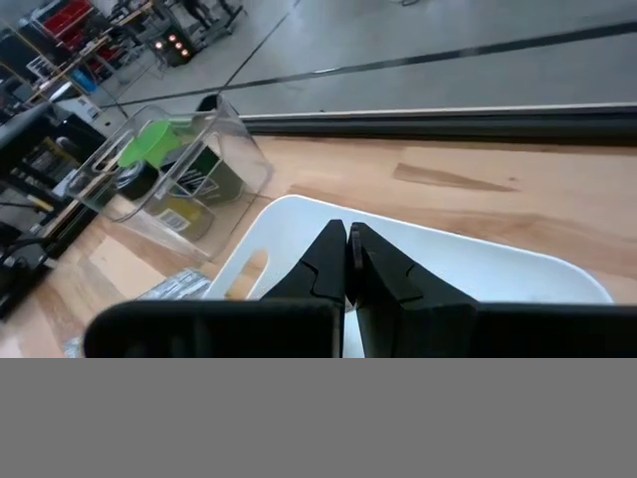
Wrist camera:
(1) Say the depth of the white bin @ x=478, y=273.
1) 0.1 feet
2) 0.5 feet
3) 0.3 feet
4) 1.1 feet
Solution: 2
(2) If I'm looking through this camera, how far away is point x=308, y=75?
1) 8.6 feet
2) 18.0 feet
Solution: 1
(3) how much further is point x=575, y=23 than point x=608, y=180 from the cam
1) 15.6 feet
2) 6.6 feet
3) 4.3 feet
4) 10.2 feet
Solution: 3
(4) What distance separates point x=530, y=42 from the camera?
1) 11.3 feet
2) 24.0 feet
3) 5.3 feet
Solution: 3
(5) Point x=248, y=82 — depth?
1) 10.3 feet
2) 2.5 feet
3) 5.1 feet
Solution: 1
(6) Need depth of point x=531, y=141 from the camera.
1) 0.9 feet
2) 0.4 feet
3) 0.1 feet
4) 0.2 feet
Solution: 1
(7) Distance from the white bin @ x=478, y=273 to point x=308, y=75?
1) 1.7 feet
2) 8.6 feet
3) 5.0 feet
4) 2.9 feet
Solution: 2
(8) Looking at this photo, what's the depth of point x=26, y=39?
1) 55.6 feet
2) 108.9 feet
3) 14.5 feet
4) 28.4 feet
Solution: 3
